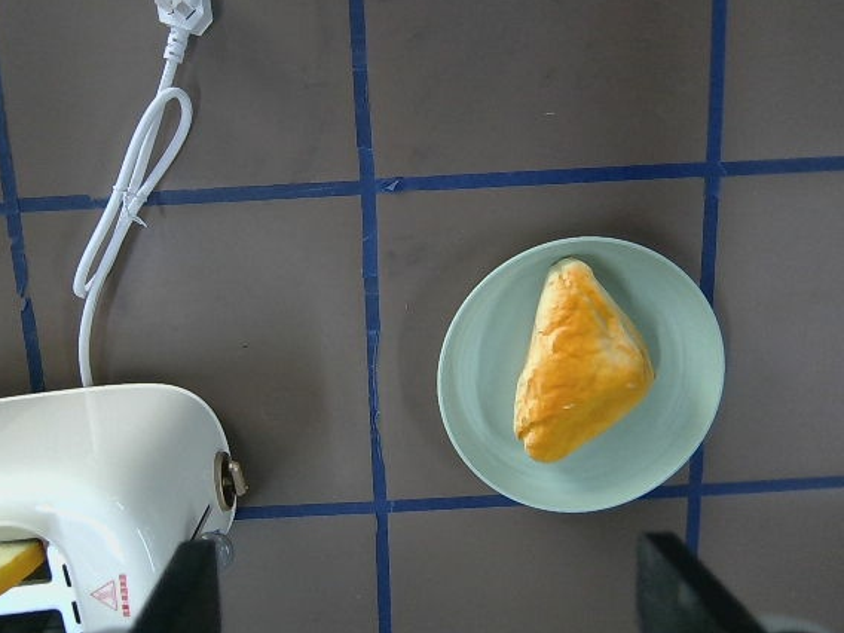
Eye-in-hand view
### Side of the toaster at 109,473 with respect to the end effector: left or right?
Left.

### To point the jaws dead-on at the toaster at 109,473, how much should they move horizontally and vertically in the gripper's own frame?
Left by 152 mm, then down by 52 mm.

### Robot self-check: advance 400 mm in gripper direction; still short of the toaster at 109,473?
No.

